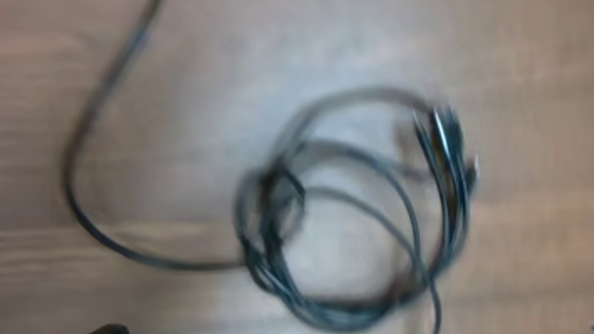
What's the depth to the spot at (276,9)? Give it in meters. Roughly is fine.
Its depth is about 0.39 m.
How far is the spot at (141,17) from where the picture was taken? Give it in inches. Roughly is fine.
Around 15 in.
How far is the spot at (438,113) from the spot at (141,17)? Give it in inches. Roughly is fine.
approx 9 in
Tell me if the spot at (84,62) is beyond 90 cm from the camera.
No.
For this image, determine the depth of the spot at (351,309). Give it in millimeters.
Its depth is about 396 mm.
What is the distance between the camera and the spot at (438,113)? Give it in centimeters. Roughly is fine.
40 cm.
